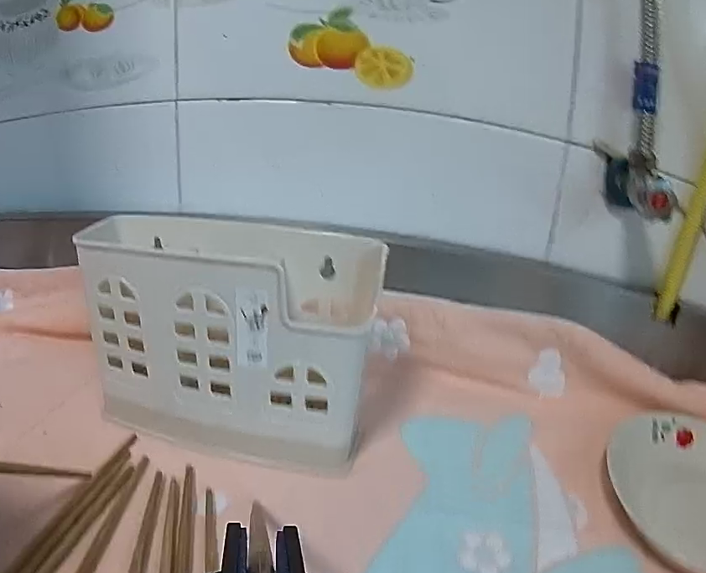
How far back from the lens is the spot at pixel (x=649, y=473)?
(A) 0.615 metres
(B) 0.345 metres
B
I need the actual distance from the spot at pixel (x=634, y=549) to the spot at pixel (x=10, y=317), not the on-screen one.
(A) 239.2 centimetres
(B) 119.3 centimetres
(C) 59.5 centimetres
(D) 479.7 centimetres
C
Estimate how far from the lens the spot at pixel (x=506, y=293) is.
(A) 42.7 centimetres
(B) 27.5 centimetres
A
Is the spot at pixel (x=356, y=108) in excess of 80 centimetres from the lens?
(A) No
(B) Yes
A
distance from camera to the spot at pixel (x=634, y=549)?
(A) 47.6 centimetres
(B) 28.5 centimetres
B
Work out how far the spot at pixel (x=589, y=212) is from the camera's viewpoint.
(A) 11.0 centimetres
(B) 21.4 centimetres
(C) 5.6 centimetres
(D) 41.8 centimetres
D
